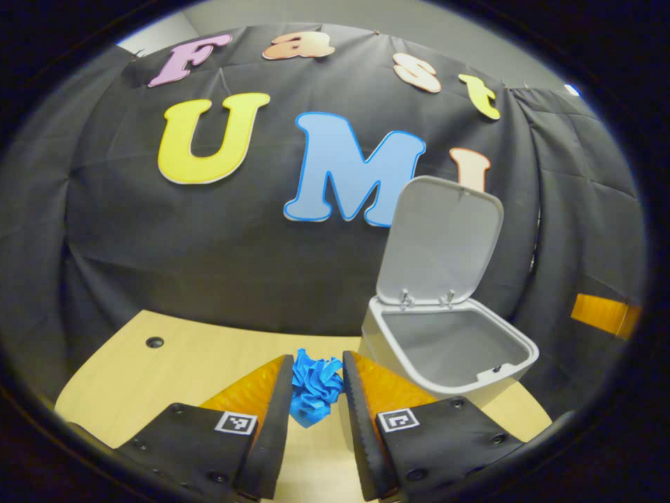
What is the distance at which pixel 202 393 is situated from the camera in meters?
0.31

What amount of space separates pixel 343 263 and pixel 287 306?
203 mm

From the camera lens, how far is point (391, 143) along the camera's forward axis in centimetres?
53.2

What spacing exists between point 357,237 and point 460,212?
1.018 ft

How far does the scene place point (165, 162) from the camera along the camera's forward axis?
42.8 cm

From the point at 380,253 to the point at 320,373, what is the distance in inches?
19.48

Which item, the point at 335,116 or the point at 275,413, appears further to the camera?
the point at 335,116

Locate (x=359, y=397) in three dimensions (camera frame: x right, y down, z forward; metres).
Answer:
(0.014, 0.078, 0.085)

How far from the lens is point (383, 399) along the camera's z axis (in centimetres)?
8.2

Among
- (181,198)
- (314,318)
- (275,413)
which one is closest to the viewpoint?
(275,413)

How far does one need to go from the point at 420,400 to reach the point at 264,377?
8.1cm

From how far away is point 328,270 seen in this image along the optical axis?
0.58 metres

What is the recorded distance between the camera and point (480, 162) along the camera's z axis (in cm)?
59.3

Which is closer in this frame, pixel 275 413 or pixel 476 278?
pixel 275 413

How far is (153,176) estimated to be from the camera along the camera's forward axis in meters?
0.43

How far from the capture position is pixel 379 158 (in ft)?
1.75

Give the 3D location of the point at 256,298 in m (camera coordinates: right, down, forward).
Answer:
(-0.212, 0.146, 0.568)

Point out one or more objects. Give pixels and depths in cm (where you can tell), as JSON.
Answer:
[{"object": "bin", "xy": [447, 349]}, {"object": "tabletop", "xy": [147, 381], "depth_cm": 27.4}, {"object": "blue paper ball", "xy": [315, 388], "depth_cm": 11.0}]
